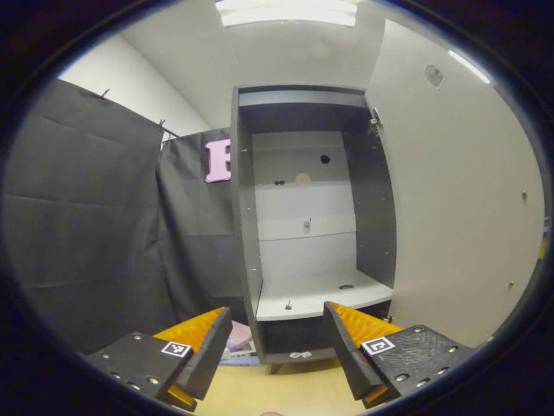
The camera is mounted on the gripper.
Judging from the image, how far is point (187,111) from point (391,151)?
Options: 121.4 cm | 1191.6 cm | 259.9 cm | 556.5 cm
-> 259.9 cm
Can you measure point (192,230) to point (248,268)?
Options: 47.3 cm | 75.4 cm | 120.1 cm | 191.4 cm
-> 75.4 cm
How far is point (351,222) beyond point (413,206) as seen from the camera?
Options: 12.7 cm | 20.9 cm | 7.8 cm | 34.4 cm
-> 34.4 cm
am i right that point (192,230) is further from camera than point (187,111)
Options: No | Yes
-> No
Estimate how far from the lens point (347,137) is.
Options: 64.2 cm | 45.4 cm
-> 64.2 cm
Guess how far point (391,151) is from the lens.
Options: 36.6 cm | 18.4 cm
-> 36.6 cm
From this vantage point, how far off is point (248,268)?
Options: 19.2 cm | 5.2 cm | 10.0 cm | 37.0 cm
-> 37.0 cm
